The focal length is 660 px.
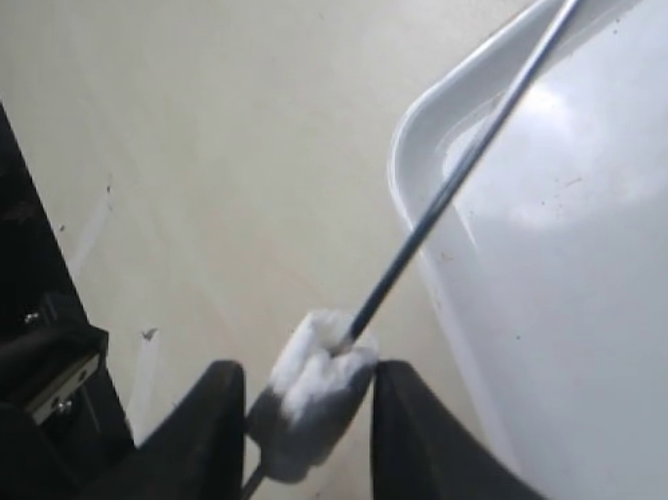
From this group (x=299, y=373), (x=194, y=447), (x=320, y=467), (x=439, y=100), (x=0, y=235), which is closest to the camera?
(x=194, y=447)

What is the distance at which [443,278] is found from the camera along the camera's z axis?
237 millimetres

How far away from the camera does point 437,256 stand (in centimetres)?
24.0

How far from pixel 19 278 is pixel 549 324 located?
89.3 cm

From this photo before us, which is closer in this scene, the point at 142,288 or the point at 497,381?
the point at 497,381

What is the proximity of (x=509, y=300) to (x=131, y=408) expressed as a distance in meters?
0.25

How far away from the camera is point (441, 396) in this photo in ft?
0.79

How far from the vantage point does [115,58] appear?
44.9cm

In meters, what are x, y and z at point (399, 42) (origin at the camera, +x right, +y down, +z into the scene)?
(0.027, -0.086, 0.273)

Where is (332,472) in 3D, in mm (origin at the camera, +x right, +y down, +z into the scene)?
(-1, 91, 274)

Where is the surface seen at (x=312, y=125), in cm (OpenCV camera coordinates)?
(-1.0, -5.8, 30.4)

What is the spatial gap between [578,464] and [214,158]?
235mm

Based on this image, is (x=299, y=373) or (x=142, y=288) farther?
(x=142, y=288)

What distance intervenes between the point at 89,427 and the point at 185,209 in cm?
13.5

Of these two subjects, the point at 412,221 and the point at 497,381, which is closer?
the point at 497,381

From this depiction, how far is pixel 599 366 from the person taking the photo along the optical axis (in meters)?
0.20

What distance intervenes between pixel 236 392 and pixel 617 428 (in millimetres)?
139

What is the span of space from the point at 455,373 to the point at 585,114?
98 mm

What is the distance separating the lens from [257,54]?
0.34 metres

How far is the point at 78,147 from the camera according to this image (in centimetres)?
47.4

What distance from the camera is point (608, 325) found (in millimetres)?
202

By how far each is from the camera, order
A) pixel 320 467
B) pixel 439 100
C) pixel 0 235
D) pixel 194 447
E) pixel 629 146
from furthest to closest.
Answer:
1. pixel 0 235
2. pixel 320 467
3. pixel 439 100
4. pixel 629 146
5. pixel 194 447

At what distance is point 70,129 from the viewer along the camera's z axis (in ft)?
1.60
